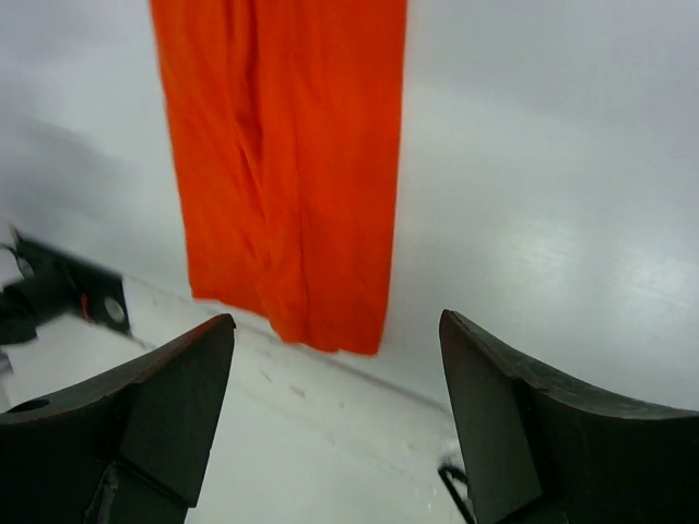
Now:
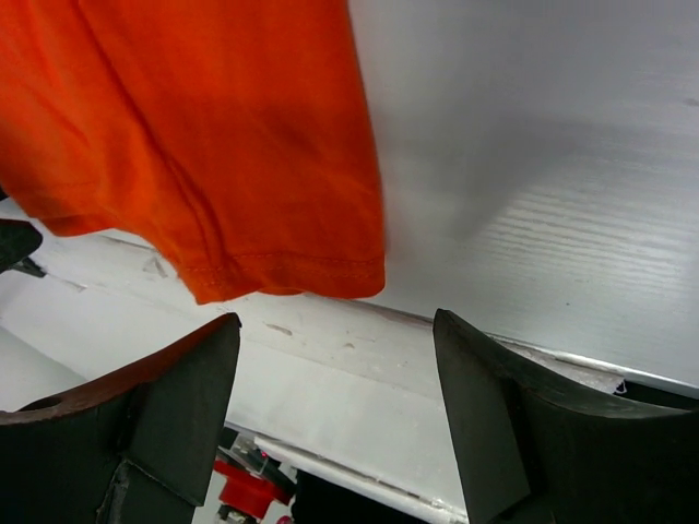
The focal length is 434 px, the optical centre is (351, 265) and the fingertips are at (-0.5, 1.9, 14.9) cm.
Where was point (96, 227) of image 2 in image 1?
[223, 299]
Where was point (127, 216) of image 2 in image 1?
[265, 296]
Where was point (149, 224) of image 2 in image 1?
[275, 300]
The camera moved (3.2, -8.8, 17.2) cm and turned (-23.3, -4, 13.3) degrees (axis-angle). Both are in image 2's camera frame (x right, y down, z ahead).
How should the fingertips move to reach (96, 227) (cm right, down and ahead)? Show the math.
In image 1: (223, 299)
Lens distortion: small
Without the rotation = (223, 299) rotated by (23.3, 4, -13.3) degrees = (242, 146)
Parallax in x = 242 - 96 = 146 px
Pixels from centre = 242 - 351 = -109 px
Depth = (focal length * move right - pixels from centre * move ahead) / parallax = (434 * 3.2 - (-109) * 17.2) / 146 = (1388.8 - (-1874.8)) / 146 = 3263.6 / 146 = 22.4 cm
Right of the camera ≈ -13.4 cm
Down from the camera ≈ -2.0 cm
Offset = (right, down, depth) - fingertips = (-13.4, -2.0, 22.4) - (-0.5, 1.9, 14.9) = (-12.9, -3.9, 7.5) cm
Would closing now pinch that exact spot? no
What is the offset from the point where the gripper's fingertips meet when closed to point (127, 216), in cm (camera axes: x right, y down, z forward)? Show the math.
In image 1: (265, 296)
Lens distortion: small
Without the rotation = (265, 296) rotated by (23.3, 4, -13.3) degrees = (282, 133)
Parallax in x = 282 - 127 = 155 px
Pixels from centre = 282 - 351 = -69 px
Depth = (focal length * move right - pixels from centre * move ahead) / parallax = (434 * 3.2 - (-69) * 17.2) / 155 = (1388.8 - (-1186.8)) / 155 = 2575.6 / 155 = 16.6 cm
Right of the camera = (x - centre x) * depth / focal length = (127 - 351) * 16.6 / 434 = -8.6 cm
Down from the camera = (y - centre y) * depth / focal length = (216 - 265) * 16.6 / 434 = -1.9 cm
Offset = (right, down, depth) - fingertips = (-8.6, -1.9, 16.6) - (-0.5, 1.9, 14.9) = (-8.1, -3.8, 1.7) cm
Would closing now pinch that exact spot? no
